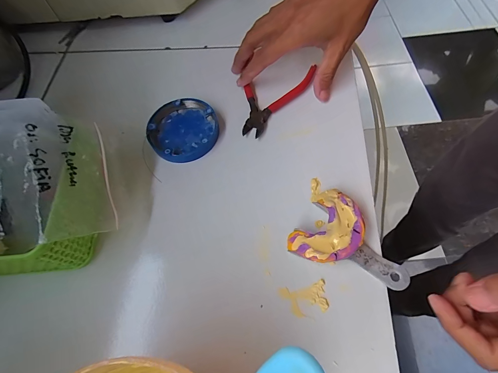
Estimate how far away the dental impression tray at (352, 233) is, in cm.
23.5
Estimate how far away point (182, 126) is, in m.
0.301
